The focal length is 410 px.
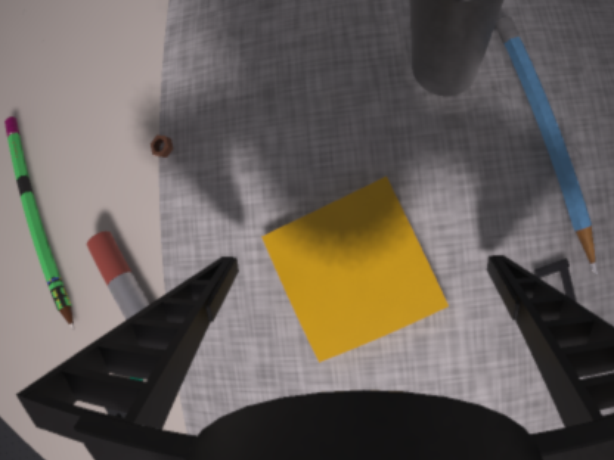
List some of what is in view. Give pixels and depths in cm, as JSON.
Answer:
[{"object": "pencil", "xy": [549, 134], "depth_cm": 13.8}, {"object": "tile", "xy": [354, 270], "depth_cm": 15.9}, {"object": "hex key", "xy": [564, 274], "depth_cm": 13.9}, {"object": "cylinder", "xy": [455, 2], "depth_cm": 8.6}, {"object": "battery", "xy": [117, 274], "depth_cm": 17.9}, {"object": "nut", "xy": [157, 145], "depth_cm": 18.7}]

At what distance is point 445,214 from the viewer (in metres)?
0.15

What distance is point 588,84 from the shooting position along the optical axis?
14.0 cm

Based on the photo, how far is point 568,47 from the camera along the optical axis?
0.14 meters

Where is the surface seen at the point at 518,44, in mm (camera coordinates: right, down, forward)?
(86, -75, 141)

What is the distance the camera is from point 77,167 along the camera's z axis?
0.20 metres

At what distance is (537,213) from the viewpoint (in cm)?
14.6

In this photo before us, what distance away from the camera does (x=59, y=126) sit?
0.689 ft

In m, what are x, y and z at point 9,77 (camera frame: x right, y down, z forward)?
(-0.218, -0.099, 0.229)

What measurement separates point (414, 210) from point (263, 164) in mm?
66

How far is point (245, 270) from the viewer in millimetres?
176

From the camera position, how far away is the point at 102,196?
0.650 ft
